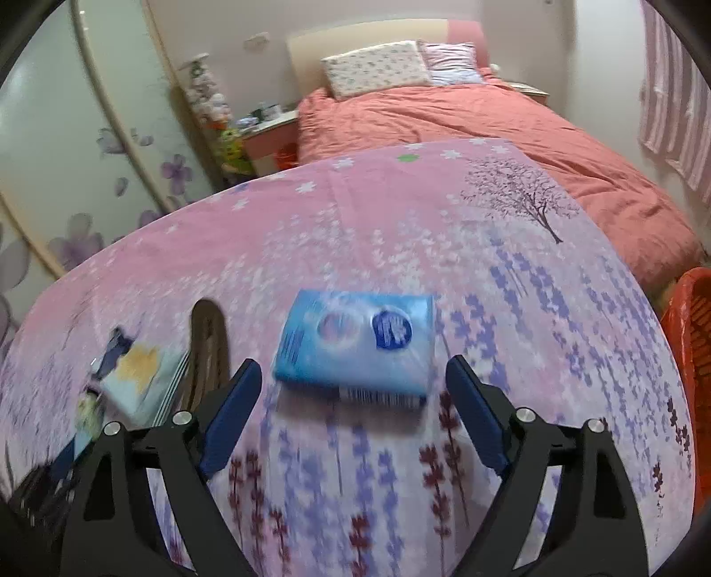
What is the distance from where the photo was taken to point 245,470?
0.352ft

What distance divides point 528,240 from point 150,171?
1.739m

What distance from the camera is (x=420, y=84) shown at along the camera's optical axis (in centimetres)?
143.5

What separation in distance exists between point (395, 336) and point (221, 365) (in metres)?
0.097

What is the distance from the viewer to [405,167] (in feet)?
0.825

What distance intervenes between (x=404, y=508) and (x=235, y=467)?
8.5cm

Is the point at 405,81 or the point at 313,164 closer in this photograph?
the point at 313,164

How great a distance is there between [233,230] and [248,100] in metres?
2.053

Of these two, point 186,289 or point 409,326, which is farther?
point 186,289

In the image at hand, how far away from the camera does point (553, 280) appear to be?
0.141 m

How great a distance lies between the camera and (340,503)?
0.305 feet

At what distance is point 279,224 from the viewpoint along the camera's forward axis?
22.8 cm

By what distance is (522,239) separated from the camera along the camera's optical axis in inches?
6.54

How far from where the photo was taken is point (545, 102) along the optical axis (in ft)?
4.805

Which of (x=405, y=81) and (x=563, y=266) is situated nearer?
(x=563, y=266)

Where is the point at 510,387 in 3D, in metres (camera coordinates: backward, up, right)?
(-0.111, -0.048, 0.075)

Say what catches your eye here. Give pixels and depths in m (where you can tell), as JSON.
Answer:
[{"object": "blue tissue pack", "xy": [355, 346], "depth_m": 0.116}, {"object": "snack bag", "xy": [137, 382], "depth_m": 0.119}, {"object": "orange plastic basket", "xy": [688, 355]}, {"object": "salmon quilt", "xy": [466, 132]}]

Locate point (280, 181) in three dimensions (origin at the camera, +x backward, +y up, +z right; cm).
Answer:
(-28.1, 12.0, -8.4)
